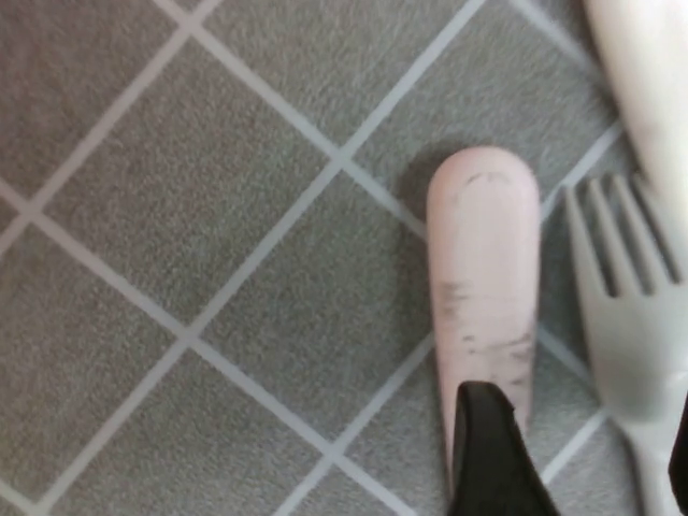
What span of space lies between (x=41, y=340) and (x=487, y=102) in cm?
10.9

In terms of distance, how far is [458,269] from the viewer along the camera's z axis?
135 mm

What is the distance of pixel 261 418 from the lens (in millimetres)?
145

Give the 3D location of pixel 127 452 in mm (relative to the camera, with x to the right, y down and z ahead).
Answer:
(-46, 41, 143)

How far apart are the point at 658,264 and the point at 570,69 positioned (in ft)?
0.155

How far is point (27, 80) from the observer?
134 mm

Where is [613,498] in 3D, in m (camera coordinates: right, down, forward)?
(0.064, 0.054, 0.153)

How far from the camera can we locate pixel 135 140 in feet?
0.450

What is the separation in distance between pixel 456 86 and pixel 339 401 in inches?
2.92

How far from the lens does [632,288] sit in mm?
144

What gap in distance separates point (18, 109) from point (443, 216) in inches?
3.55

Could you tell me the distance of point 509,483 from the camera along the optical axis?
0.079m

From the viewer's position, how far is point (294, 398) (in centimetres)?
14.5

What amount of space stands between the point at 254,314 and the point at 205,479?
0.039m

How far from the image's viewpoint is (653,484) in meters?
0.153

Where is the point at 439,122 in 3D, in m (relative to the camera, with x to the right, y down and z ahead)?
(0.022, -0.032, 0.142)

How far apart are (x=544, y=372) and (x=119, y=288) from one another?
0.315 feet

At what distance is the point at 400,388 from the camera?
0.146 m
